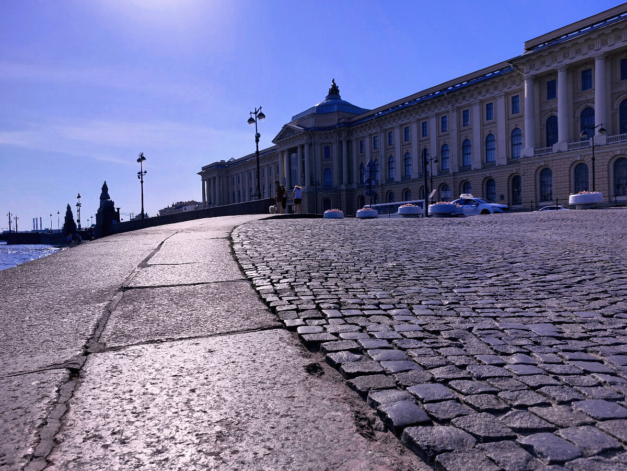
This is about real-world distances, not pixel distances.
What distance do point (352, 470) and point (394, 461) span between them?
0.63 ft

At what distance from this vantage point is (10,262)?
3372 centimetres

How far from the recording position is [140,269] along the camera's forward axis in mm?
6512

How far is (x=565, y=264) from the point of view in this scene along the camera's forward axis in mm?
6992

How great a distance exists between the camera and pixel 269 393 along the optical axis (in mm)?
2490

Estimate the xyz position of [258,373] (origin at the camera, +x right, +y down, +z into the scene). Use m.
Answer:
(-0.33, 0.82, 2.76)

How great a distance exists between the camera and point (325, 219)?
19.1 meters

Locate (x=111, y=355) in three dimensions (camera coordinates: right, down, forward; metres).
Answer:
(-1.33, 0.79, 3.07)

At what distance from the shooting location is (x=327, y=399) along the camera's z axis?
2432mm

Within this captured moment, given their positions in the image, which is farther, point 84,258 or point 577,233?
point 577,233

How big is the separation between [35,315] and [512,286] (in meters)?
5.06

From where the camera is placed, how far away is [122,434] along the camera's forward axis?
206cm

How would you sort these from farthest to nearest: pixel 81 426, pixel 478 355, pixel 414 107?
pixel 414 107
pixel 478 355
pixel 81 426

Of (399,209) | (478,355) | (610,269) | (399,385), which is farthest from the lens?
(399,209)

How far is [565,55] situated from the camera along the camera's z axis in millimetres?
38188

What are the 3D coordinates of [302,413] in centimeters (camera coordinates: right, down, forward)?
(-5, 87, 227)

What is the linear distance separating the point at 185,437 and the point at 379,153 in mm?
62305

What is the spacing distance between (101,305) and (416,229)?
1042 cm

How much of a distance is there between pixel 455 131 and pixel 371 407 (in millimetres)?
52301

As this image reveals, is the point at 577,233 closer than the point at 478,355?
No

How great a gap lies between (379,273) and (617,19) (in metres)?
38.7

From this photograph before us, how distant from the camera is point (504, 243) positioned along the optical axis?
9.66 m

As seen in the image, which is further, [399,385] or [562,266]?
[562,266]
